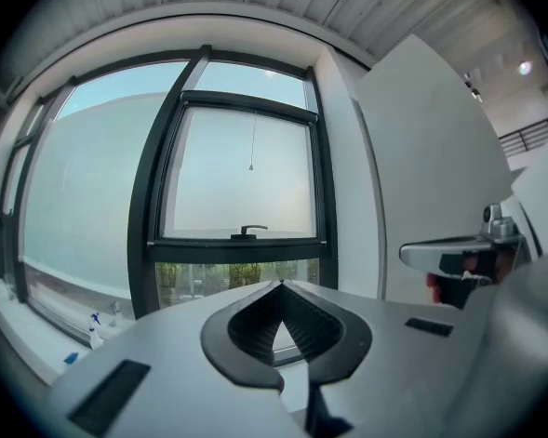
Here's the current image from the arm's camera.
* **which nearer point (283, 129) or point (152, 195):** Point (152, 195).
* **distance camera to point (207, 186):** 65.8 cm.
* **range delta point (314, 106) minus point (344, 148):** 18.9 cm.
